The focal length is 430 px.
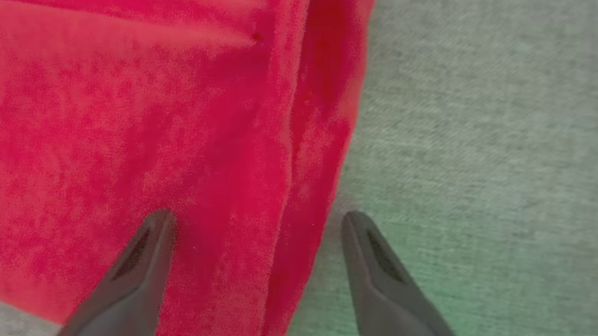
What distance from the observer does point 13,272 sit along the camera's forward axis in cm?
10.3

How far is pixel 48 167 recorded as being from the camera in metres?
0.101

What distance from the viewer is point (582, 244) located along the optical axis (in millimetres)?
113

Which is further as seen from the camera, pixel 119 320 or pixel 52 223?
pixel 52 223

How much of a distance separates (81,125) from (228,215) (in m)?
0.043

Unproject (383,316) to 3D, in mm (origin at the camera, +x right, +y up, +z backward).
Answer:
(15, -27, -81)

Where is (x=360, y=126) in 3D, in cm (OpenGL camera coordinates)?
(1.6, 1.1, -10.9)

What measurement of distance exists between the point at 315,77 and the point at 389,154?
0.027 m

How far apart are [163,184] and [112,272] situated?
0.027 metres

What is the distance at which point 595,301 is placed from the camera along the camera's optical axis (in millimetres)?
113

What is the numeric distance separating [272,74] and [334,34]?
0.018 meters

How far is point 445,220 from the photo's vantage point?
110 millimetres

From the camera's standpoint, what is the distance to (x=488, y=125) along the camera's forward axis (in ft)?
0.369

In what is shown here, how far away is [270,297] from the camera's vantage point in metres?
0.103

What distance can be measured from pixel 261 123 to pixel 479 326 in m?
0.073

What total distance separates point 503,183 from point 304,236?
52mm

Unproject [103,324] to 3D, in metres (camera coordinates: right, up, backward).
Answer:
(-0.033, -0.027, -0.070)

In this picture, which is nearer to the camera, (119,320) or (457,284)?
(119,320)

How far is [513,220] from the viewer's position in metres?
0.112

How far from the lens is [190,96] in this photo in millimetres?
100

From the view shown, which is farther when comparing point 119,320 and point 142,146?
point 142,146
